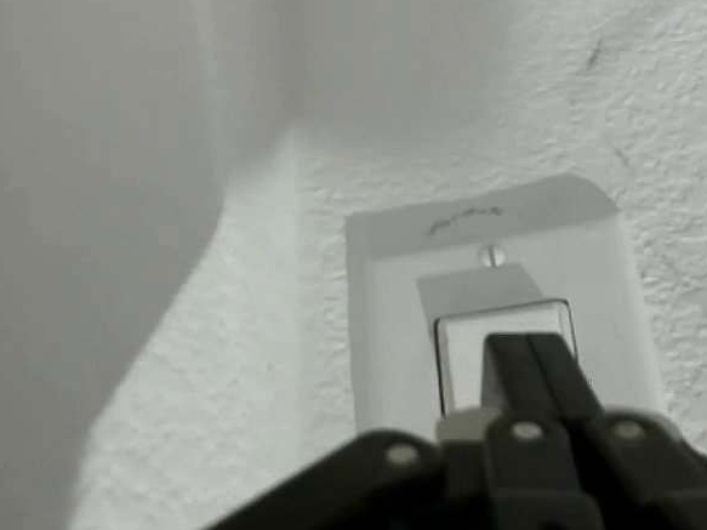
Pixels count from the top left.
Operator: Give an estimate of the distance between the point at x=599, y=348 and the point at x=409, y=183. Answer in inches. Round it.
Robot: 3 inches
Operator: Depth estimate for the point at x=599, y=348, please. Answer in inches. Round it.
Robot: 8 inches
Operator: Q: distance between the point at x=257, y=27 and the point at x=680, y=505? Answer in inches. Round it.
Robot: 8 inches
